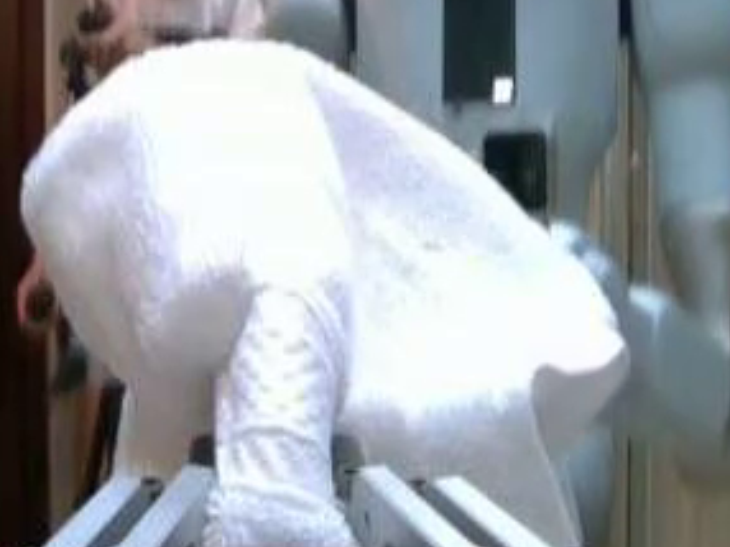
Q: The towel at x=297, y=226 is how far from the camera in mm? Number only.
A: 196
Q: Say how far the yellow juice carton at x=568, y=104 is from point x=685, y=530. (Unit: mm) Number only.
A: no yellow juice carton in view
